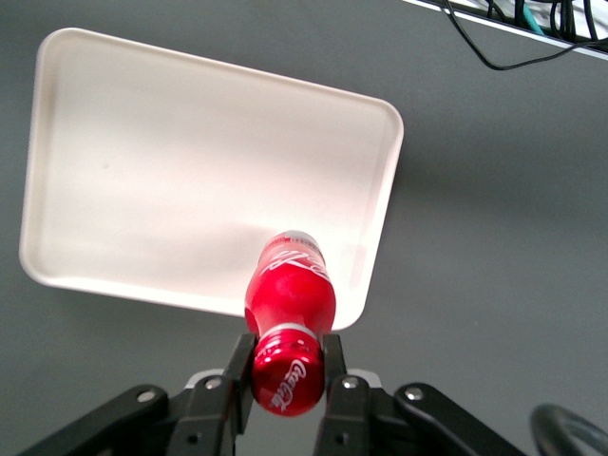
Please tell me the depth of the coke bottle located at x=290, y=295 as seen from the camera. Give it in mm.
173mm

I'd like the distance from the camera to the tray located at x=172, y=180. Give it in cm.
40.4cm

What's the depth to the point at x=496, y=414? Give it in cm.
48.9cm

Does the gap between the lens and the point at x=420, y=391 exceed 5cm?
yes

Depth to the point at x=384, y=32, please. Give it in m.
0.404m

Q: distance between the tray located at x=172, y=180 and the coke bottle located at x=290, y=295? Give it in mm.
284mm

